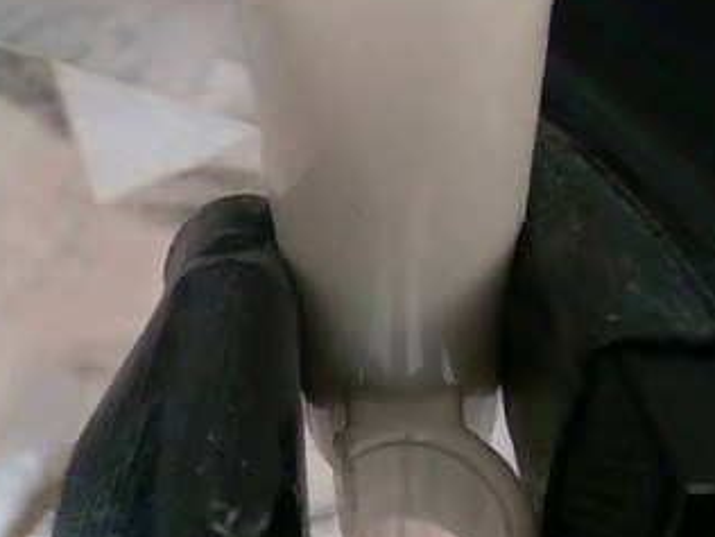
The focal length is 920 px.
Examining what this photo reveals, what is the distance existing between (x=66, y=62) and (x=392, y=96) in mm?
1157

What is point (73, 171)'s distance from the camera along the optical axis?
102.5cm

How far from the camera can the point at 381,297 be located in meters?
0.075

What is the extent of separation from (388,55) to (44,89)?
3.717 ft

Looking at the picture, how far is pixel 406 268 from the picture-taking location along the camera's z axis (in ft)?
0.239

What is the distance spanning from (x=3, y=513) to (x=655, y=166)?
611 millimetres

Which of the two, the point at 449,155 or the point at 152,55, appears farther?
the point at 152,55

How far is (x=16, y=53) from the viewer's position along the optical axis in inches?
45.07

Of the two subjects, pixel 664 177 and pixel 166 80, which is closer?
pixel 664 177

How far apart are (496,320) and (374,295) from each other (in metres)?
0.012

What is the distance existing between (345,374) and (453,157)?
2.5 centimetres

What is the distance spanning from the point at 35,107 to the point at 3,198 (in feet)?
0.466

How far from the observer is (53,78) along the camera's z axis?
3.658 ft

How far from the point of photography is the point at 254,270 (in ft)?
0.239

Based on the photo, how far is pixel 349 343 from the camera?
8.0 cm

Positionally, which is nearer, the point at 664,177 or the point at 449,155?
the point at 449,155

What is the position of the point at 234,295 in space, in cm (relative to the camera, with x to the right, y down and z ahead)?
(-0.9, 0.2, 7.0)

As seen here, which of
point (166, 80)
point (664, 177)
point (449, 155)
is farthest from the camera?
point (166, 80)

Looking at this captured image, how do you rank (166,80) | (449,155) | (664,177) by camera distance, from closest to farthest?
(449,155)
(664,177)
(166,80)

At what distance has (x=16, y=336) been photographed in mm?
906

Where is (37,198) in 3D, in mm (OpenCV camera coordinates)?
(-359, -79, 1005)

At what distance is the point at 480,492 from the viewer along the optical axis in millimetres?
79

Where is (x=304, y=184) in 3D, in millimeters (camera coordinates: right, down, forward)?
(-4, -6, 70)
